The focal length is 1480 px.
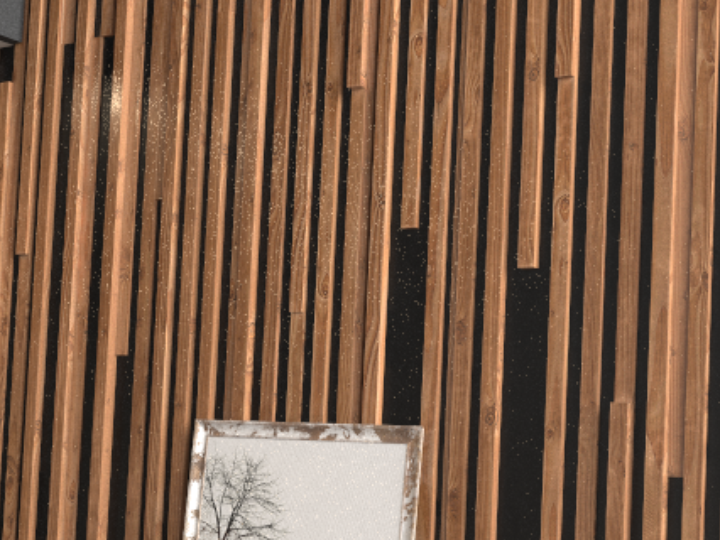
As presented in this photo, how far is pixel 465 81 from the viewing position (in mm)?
3786

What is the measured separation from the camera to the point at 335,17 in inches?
159

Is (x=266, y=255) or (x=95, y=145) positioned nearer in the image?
(x=266, y=255)

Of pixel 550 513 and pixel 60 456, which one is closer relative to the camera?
pixel 550 513

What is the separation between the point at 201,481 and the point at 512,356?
97 cm

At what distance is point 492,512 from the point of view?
3.57 metres

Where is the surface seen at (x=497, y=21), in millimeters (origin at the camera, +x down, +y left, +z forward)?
(-611, -335, 3748)

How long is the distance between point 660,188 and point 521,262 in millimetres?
375

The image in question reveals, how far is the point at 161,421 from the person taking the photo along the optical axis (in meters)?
4.17

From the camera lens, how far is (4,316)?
181 inches

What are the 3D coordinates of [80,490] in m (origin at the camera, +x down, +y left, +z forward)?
(0.66, 0.84, 4.34)

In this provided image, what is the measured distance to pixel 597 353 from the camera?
3493mm

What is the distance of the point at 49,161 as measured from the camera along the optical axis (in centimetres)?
455

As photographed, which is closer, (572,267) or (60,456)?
(572,267)

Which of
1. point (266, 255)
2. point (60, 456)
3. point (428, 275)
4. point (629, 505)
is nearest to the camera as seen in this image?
point (629, 505)

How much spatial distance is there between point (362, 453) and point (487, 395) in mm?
372

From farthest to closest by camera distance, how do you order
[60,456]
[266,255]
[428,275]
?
1. [60,456]
2. [266,255]
3. [428,275]

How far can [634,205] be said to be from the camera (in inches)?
138

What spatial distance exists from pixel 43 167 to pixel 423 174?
1.35 meters

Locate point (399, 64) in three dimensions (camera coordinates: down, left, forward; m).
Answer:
(-0.53, -0.10, 3.92)

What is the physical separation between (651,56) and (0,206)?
84.2 inches

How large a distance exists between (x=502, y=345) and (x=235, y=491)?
2.81 feet

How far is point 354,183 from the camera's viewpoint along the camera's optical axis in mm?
3927
